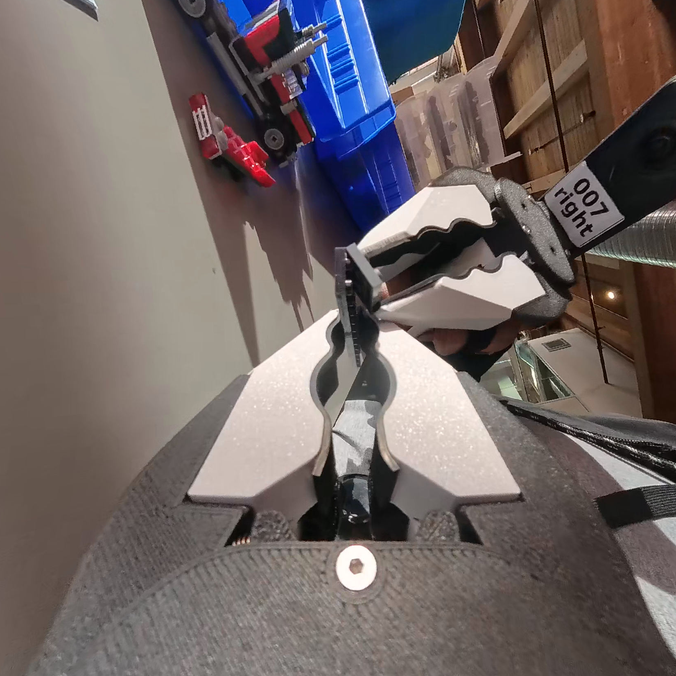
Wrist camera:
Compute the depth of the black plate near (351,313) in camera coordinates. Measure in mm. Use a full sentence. The black plate near (351,313) lies at roughly 118 millimetres from the camera.
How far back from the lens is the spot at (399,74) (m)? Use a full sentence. From the lens, the spot at (399,74) is about 0.749 metres away.
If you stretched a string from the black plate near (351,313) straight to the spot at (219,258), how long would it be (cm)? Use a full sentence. The Euclidean distance from the black plate near (351,313) to the spot at (219,258) measures 8.2 centimetres.
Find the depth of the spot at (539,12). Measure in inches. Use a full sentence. The range from the camera to the spot at (539,12) is 157.3 inches.
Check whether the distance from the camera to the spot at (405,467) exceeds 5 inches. Nope.
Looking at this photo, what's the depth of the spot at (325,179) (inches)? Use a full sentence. The spot at (325,179) is at a depth of 17.0 inches.
